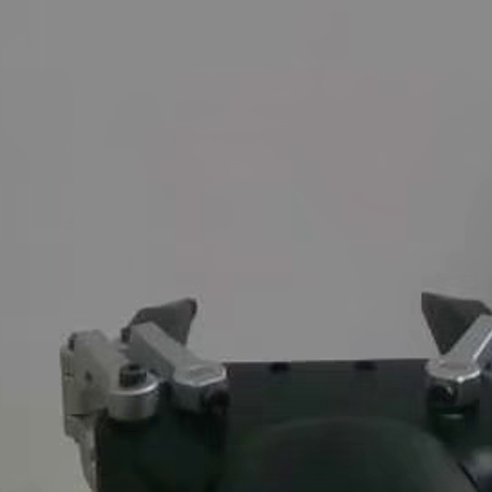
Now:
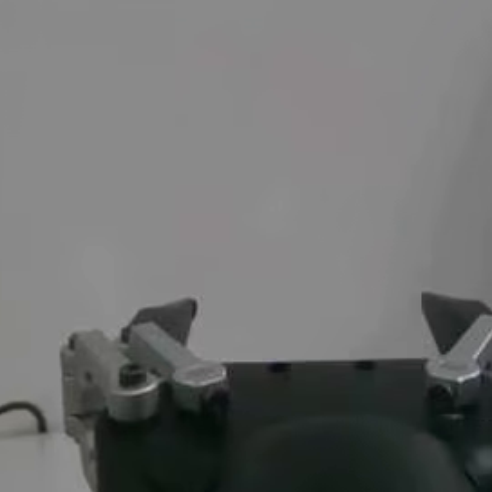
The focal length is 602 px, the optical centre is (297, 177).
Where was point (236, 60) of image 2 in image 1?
[271, 154]
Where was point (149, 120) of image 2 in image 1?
[178, 210]
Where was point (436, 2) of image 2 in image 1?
[475, 107]
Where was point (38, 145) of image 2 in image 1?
[63, 229]
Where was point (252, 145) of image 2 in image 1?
[282, 242]
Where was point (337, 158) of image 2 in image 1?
[369, 260]
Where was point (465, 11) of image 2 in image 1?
out of view
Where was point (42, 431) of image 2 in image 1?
out of view
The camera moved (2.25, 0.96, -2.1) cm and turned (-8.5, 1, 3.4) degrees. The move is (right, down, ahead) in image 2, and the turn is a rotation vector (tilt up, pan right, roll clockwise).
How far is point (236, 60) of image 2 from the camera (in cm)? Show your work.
In image 1: (271, 154)
Lens distortion: small
With the camera's turn undone = (271, 154) rotated by (8.5, -1, -3.4) degrees = (256, 65)
Disparity in x = 256 - 236 = 20 px
Pixels from centre = 256 - 297 = -41 px
Depth = (focal length * move right - pixels from centre * move ahead) / disparity = (602 * 2.25 - (-41) * (-2.1)) / 20 = (1354.5 - 86.1) / 20 = 1268.4 / 20 = 63.4 cm
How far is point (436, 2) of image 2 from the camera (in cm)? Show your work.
In image 1: (475, 107)
Lens distortion: small
With the camera's turn undone = (475, 107) rotated by (8.5, -1, -3.4) degrees = (462, 4)
Disparity in x = 462 - 436 = 26 px
Pixels from centre = 462 - 297 = 165 px
Depth = (focal length * move right - pixels from centre * move ahead) / disparity = (602 * 2.25 - 165 * (-2.1)) / 26 = (1354.5 - (-346.5)) / 26 = 1701 / 26 = 65.4 cm
